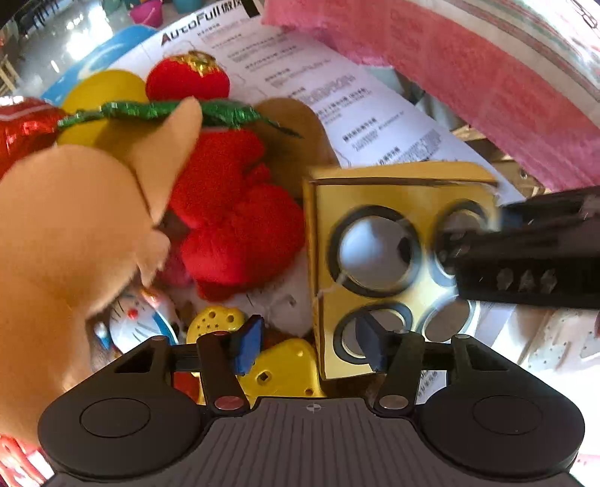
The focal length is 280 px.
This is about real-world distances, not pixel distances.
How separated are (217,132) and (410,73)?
171 mm

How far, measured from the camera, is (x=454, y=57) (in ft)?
0.479

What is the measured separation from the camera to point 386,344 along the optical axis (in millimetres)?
96

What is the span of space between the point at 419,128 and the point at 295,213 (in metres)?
0.176

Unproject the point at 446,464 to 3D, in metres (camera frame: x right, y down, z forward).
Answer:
(0.026, 0.040, 0.038)

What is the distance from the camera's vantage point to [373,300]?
13.0cm

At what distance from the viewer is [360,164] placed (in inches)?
8.76

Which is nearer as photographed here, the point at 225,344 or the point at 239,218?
the point at 225,344

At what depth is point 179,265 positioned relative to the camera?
170 mm

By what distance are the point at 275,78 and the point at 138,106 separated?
16.9 centimetres

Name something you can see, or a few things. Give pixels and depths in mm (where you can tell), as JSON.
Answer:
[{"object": "pink cloth wall", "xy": [488, 86], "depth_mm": 141}, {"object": "yellow holed plastic toy", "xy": [285, 371], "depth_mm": 141}, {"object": "yellow ball", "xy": [101, 101]}, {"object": "printed white sheet", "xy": [338, 97], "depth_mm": 244}, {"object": "tan plush dog", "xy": [68, 232]}, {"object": "red foil bag", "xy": [23, 127]}]

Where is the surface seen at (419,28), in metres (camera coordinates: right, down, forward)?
(0.082, -0.172, 0.149)

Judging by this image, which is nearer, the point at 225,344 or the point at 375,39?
the point at 225,344

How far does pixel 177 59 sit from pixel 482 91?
232 millimetres

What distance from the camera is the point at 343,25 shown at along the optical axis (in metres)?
0.211

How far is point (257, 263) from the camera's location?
0.479 feet

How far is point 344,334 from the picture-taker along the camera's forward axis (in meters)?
0.136

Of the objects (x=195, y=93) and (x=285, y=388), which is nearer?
(x=285, y=388)
